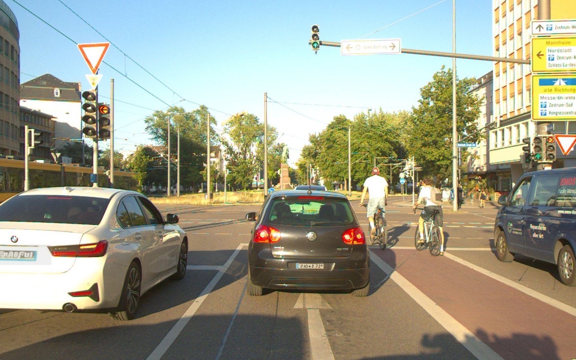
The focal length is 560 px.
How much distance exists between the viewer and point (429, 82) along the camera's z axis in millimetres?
60393

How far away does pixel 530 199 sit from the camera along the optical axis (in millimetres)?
10945

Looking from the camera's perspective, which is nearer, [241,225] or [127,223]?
[127,223]

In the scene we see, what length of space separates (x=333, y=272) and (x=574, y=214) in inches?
183

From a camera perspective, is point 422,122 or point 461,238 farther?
point 422,122

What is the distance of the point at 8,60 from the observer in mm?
79166

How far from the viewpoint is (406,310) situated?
23.4 feet

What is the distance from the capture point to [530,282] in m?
9.37

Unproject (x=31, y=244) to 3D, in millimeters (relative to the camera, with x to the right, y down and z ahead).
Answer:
(-2513, 597, 5628)

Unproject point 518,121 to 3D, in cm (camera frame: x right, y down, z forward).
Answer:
(2222, -536, 5375)

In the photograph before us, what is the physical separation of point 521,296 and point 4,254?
6.81m

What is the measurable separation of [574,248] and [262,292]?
17.4 ft

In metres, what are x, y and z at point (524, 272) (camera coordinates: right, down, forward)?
(4.47, 1.67, 10.56)

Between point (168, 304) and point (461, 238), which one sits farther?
point (461, 238)

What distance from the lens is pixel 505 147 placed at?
57.3m

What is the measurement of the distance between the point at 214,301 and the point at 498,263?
682 centimetres

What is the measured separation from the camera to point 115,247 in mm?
6079

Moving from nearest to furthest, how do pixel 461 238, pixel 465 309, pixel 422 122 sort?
pixel 465 309 < pixel 461 238 < pixel 422 122

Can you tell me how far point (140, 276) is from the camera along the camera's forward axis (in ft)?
22.4

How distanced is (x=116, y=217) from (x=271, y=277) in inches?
81.2

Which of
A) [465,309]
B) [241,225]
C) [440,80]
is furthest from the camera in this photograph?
[440,80]

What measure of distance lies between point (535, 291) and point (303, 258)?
12.9ft

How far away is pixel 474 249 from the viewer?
562 inches
